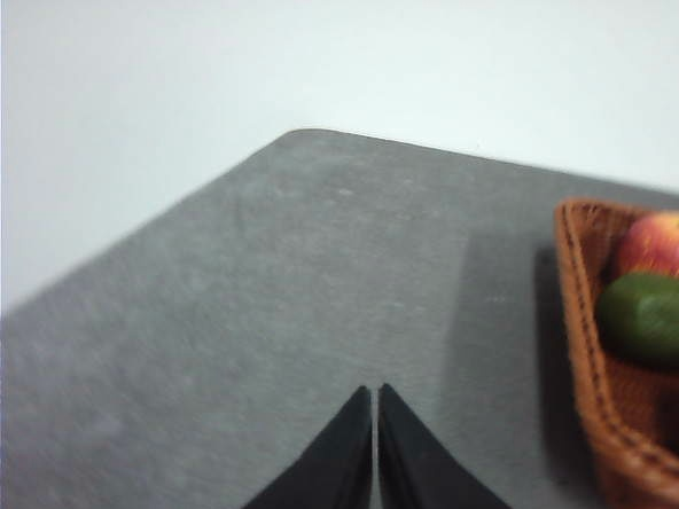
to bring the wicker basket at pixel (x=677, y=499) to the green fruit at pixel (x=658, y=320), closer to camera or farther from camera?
farther
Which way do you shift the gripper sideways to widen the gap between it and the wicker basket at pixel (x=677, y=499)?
left
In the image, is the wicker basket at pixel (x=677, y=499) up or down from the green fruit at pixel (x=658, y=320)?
down
